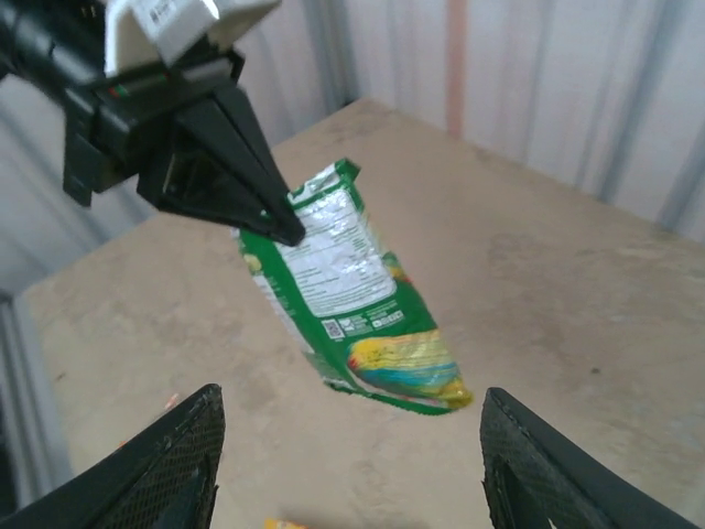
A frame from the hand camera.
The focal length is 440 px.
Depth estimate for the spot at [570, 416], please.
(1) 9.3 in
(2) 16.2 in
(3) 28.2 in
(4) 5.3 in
2

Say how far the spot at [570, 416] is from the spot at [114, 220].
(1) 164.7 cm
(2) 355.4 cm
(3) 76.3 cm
3

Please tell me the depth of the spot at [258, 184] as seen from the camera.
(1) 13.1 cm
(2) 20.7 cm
2

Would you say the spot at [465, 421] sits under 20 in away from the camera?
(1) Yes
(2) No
1

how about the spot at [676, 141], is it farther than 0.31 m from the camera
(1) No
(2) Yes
2

